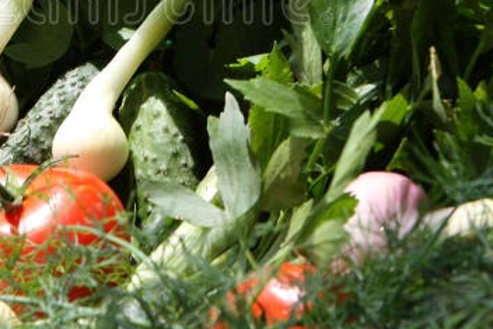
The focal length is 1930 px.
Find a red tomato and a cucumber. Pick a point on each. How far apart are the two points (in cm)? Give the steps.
Red tomato: pixel (35, 224), depth: about 76.2 cm
Cucumber: pixel (161, 140), depth: about 81.9 cm
Offset in the image plane: about 5.8 cm
Depth offset = 81.9 - 76.2 = 5.7 cm
Total distance = sqrt(offset in the image plane^2 + depth offset^2) = sqrt(5.8^2 + 5.7^2) = 8.1 cm
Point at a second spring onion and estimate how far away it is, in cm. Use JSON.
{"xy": [102, 91], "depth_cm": 83.3}
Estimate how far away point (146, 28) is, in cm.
84.8
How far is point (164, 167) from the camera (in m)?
0.814
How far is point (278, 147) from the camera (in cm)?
75.7
